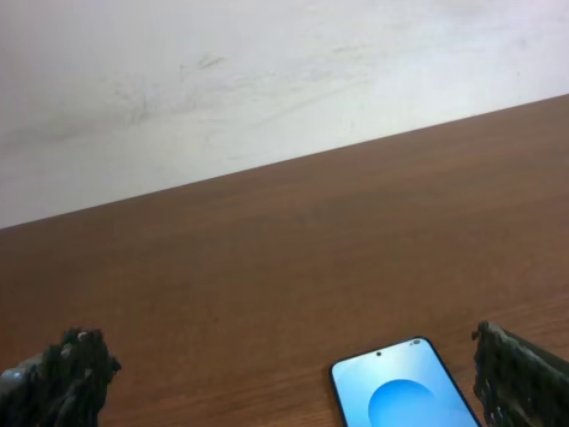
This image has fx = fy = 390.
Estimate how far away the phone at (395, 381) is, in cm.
25.1
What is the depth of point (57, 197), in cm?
60.9
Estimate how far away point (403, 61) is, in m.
0.566
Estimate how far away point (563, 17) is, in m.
0.559
